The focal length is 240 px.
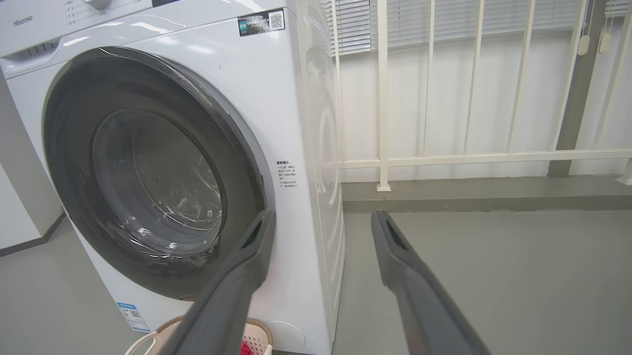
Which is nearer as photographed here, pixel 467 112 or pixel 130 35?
pixel 130 35

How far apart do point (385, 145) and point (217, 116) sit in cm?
103.8

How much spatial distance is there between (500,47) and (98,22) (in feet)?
4.596

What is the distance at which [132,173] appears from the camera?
1.716 feet

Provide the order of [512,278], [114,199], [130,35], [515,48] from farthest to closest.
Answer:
[515,48] → [512,278] → [114,199] → [130,35]

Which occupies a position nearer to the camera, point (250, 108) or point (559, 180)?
point (250, 108)

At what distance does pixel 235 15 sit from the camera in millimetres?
314

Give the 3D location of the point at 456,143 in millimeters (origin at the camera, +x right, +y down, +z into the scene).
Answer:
(737, -285, 1241)

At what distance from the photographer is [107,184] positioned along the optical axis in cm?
49.6

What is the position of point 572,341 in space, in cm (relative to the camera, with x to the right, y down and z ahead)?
(59.6, 33.0, 51.8)

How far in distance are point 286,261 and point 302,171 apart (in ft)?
0.603

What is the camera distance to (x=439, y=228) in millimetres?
1049

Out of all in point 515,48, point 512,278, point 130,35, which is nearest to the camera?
point 130,35

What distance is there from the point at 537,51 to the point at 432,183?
73.4 cm

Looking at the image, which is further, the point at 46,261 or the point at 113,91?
the point at 46,261

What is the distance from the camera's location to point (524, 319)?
0.594 metres

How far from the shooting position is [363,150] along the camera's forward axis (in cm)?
141.3

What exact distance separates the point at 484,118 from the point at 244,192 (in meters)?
1.268

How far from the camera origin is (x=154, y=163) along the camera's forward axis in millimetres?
496

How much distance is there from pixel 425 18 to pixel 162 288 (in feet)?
4.680

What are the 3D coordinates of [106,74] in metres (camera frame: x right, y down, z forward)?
(-0.307, -0.184, 0.343)

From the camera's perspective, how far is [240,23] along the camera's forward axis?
1.040ft

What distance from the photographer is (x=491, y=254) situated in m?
0.847
